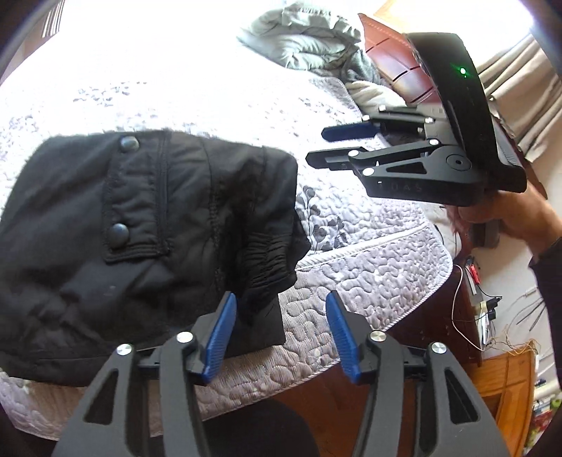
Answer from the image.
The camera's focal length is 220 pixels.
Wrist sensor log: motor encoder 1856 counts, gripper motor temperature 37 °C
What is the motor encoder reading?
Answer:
The motor encoder reads 1856 counts.
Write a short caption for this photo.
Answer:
A dark garment lies on a quilted floral bed cover while a hand holds a black gripper nearby.
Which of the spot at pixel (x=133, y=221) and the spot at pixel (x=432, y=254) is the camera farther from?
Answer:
The spot at pixel (x=432, y=254).
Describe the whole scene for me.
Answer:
A black piece of clothing is spread on a bed with a pale, quilted floral cover, and a grey bundle of bedding sits farther back. A hand on the right holds a black device with jaws, and two blue-tipped gripper fingers reach in from the bottom. Cables and some clutter can be seen beside the bed on the right.
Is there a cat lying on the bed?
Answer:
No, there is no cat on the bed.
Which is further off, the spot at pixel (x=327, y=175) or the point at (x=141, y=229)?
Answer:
The spot at pixel (x=327, y=175).
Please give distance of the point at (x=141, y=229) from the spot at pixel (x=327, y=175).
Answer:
35.2 cm.
